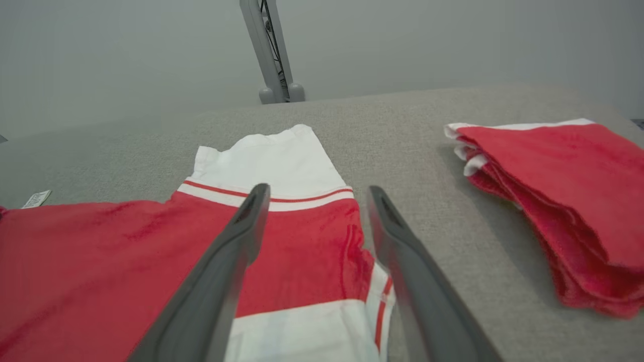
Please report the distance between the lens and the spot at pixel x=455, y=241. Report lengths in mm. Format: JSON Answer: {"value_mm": 176}
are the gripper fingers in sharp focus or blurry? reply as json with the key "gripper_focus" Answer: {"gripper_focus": "blurry"}
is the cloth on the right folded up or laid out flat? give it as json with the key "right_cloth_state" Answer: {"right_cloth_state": "folded"}
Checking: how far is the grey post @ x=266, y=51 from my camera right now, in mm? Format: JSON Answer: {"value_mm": 573}
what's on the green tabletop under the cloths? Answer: the tabletop is grey, not green
